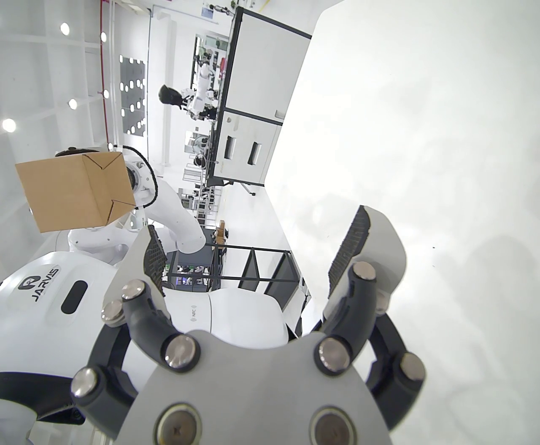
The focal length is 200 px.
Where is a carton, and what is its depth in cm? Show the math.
Pixel: (76, 191)
Opposite edges: (71, 155), (81, 228)
Size in pixels = √((81 - 71)² + (228 - 155)²) = 74 px
Actual size ≈ 8.1 cm
Distance = focal length · actual size / size in pixels = 200 · 8.1 / 74 = 21.9 cm
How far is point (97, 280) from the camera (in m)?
0.400
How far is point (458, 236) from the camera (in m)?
0.202
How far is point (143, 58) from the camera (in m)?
5.405
